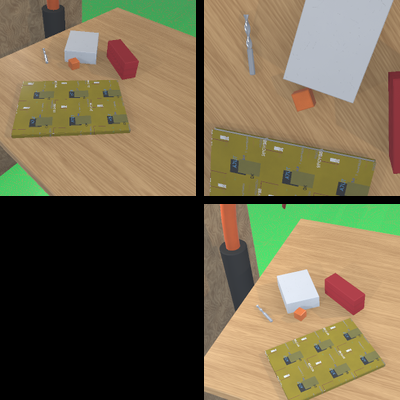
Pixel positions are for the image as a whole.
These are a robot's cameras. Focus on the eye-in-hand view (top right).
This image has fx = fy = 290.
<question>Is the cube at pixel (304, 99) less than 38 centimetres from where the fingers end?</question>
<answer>Yes.</answer>
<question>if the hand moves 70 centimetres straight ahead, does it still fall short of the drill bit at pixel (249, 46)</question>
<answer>No.</answer>
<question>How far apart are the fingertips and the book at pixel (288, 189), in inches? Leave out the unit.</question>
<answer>14</answer>
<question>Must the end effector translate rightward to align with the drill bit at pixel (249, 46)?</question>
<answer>No.</answer>
